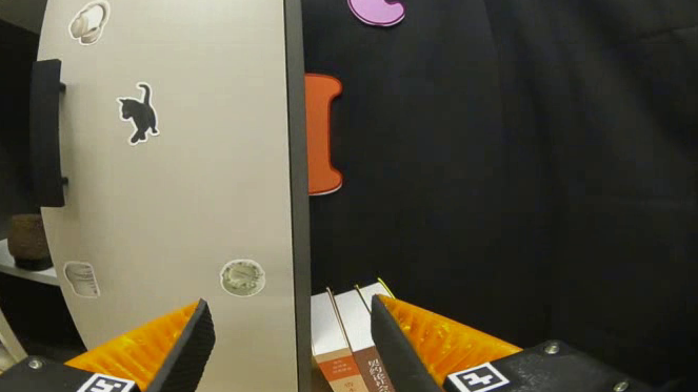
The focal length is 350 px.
**Depth comparison between the spot at (281, 333) and the spot at (490, 281): which is farther? Format: JSON**
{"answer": "spot at (490, 281)"}

**Quick one: the spot at (323, 281) or the spot at (221, 274), which is farther out from the camera? Format: JSON**
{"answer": "spot at (323, 281)"}

**Say the depth of the spot at (170, 297). Report lengths in cm. Format: JSON**
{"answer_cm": 33.1}

